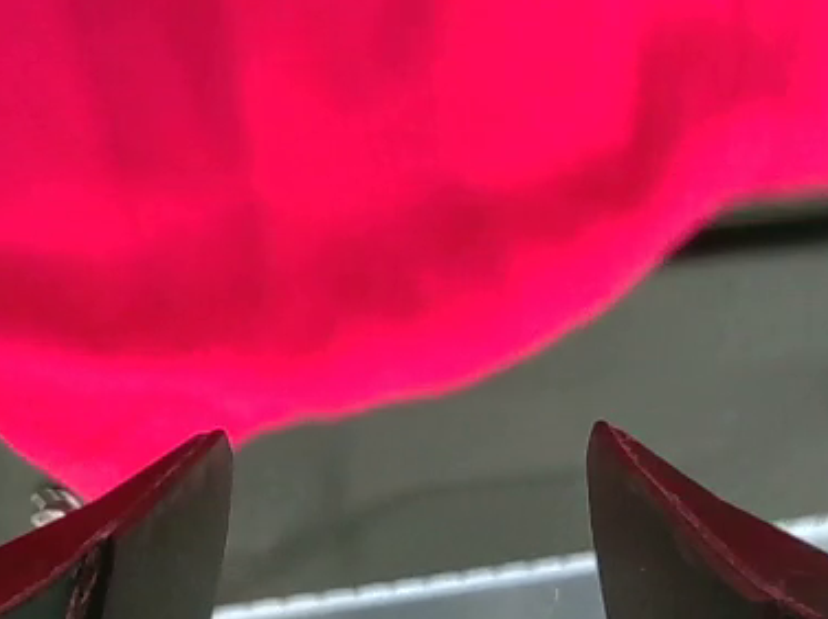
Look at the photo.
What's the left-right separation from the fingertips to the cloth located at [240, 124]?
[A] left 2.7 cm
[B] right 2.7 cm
A
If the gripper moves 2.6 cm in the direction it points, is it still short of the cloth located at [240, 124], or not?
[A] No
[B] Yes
B
